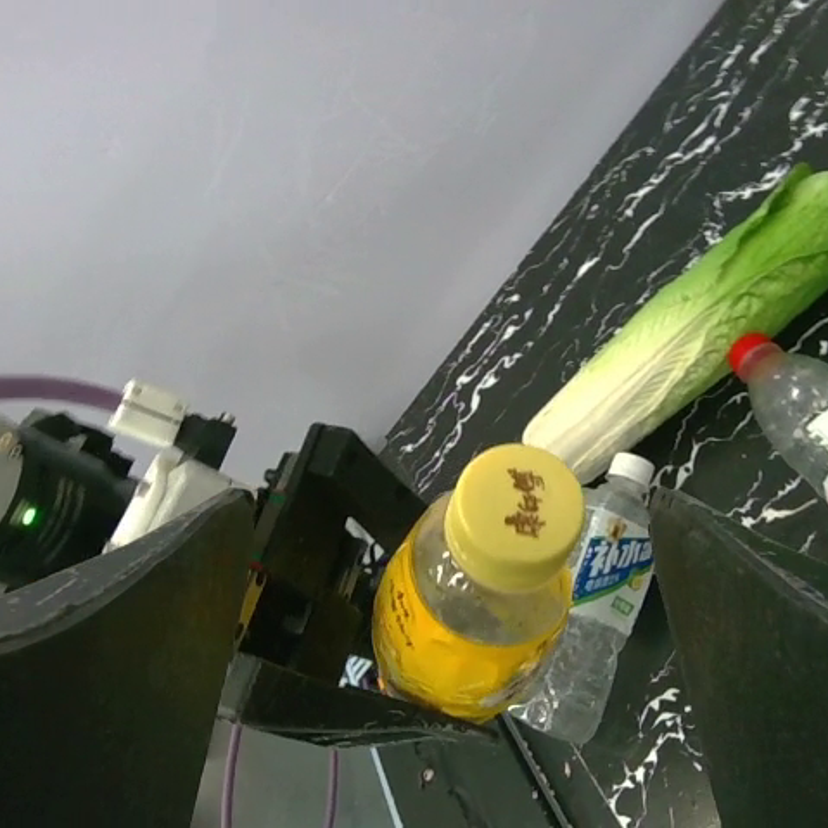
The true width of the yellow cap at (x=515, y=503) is 2.9 cm.
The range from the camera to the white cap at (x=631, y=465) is 48.6 cm.
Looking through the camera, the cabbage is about 45.2 cm away.
